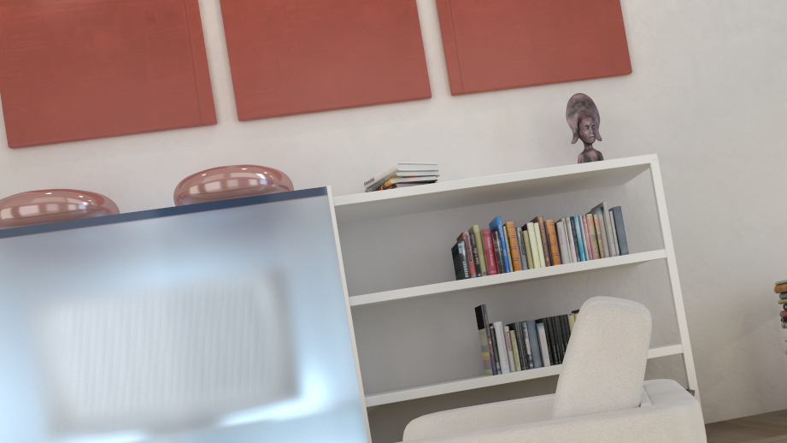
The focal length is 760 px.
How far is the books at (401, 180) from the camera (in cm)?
374.4
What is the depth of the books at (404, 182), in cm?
372.5
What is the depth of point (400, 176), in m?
3.726
